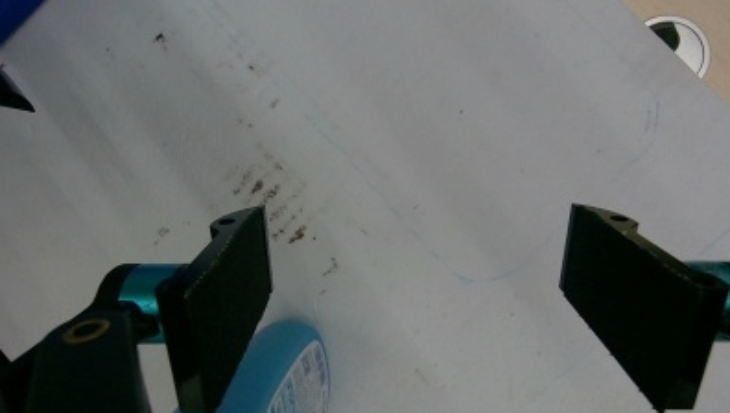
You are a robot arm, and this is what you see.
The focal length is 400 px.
Tell me the distance from the camera to the spot at 323,2.
around 28.5 cm
i need the depth for the bottle near 284,378
around 20.9 cm
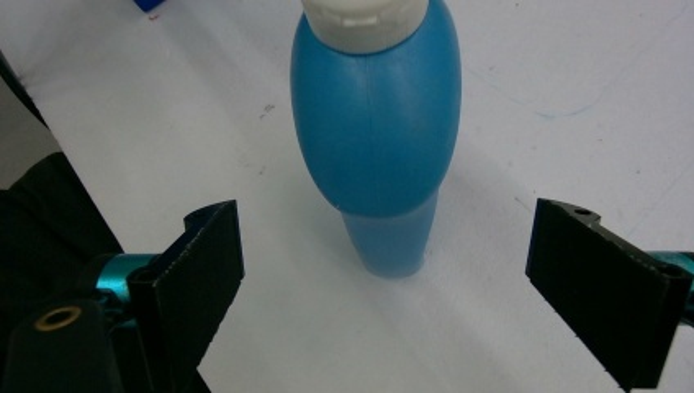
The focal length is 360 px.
Tell me the distance from the camera to the bottle near 377,123.
around 9.8 cm
i need the depth for the spot at 518,343
around 21.7 cm
